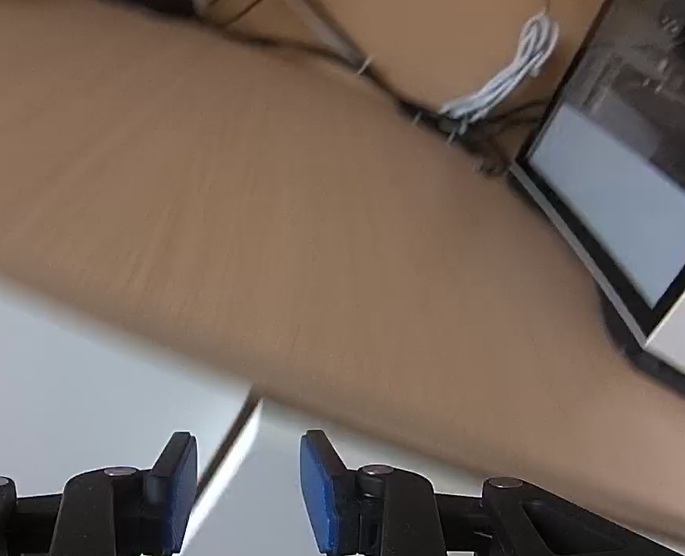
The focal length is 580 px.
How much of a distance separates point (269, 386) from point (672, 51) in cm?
48.7

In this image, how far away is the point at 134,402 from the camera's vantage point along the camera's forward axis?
20.5 centimetres

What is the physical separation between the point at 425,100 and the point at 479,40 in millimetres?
103

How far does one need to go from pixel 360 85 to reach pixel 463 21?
151mm

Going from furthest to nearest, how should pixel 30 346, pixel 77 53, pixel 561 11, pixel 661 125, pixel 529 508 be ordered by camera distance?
pixel 561 11 → pixel 661 125 → pixel 77 53 → pixel 30 346 → pixel 529 508

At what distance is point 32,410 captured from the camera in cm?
20.6

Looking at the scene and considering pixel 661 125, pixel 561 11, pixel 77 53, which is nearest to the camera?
pixel 77 53

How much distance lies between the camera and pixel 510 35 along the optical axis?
661 millimetres

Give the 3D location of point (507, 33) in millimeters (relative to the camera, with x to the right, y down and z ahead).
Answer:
(208, -295, 660)

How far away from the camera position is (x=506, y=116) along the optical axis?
699mm

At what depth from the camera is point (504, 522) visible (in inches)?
3.33

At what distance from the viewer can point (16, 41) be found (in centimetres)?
31.4

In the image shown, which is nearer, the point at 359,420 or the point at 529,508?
the point at 529,508

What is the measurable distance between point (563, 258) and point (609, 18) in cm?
31.0

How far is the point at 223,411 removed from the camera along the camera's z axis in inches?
8.12

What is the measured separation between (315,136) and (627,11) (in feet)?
1.341

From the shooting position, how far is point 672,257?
0.387 metres

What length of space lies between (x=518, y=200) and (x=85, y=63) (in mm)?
437

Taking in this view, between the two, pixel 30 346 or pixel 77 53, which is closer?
pixel 30 346

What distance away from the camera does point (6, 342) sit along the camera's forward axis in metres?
0.190

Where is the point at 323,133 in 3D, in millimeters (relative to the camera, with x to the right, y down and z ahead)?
(-12, -107, 434)

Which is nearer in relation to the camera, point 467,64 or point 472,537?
point 472,537

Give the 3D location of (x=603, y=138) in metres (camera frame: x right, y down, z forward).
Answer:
(0.260, -0.138, 0.534)
